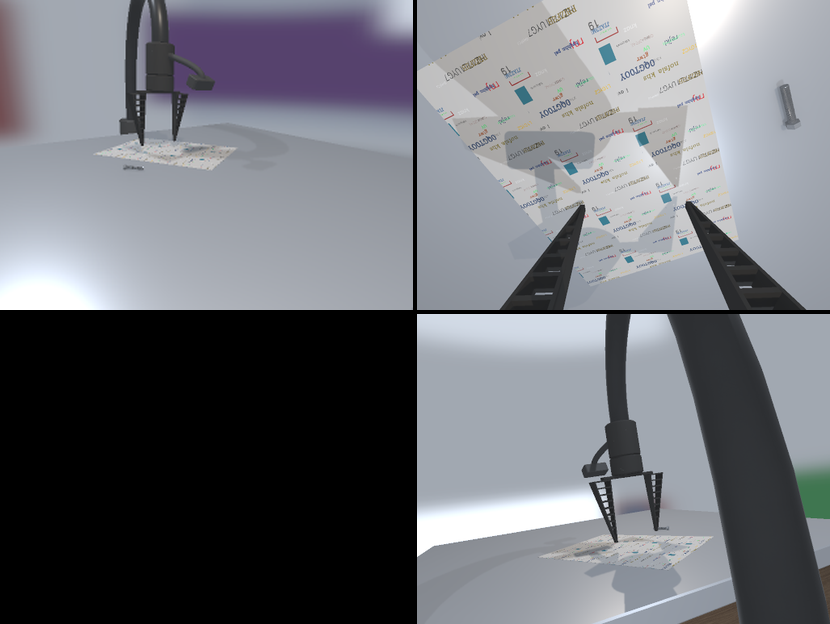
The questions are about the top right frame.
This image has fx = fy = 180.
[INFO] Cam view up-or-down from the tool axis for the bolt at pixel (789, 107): up
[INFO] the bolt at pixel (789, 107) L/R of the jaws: right
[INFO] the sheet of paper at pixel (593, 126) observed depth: 0.16 m
